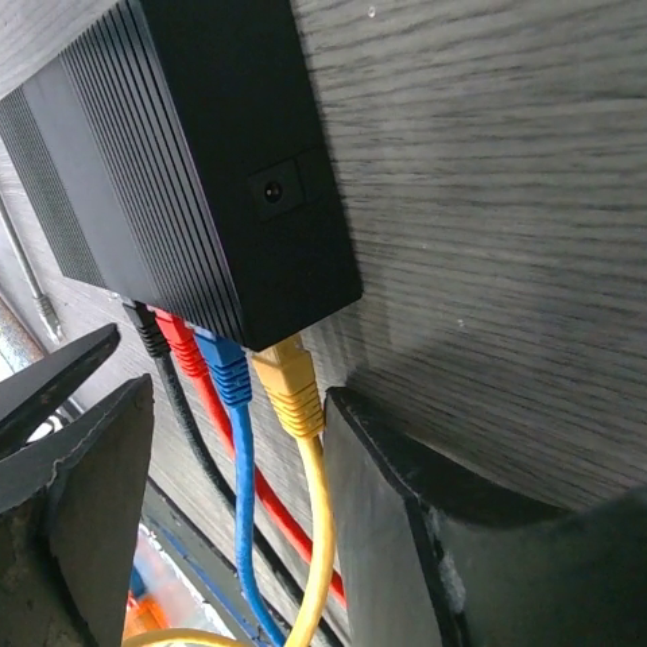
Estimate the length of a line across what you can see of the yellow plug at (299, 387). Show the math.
Physical span ≈ 1.2 cm
Edge pixels: (271, 401), (315, 380)
Apparent span = √((315 − 271)² + (401 − 380)²) = 49 px
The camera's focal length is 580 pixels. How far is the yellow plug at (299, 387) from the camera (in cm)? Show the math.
Distance from the camera = focal length × physical span ÷ apparent span = 580 × 1.2 ÷ 49 = 14.2 cm
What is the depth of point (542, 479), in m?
0.105
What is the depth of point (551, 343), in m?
0.089
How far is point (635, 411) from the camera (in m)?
0.083
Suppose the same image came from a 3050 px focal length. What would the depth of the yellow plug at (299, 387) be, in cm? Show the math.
Distance from the camera = focal length × physical span ÷ apparent span = 3050 × 1.2 ÷ 49 = 74.7 cm
